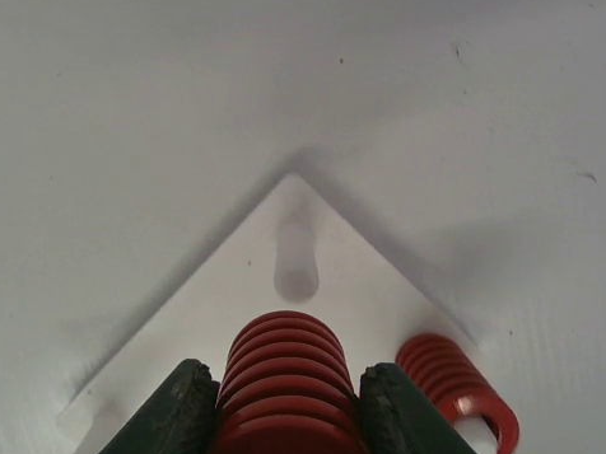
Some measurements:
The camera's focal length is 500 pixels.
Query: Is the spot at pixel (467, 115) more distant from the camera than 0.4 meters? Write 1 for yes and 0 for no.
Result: 0
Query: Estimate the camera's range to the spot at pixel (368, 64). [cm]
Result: 20.4 centimeters
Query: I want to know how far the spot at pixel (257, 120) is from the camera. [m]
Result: 0.207 meters
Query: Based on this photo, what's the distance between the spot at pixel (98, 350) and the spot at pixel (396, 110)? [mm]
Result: 170 millimeters
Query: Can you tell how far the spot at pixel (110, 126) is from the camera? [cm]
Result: 20.5 centimeters
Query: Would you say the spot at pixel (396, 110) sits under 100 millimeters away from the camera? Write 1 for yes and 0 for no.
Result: 0
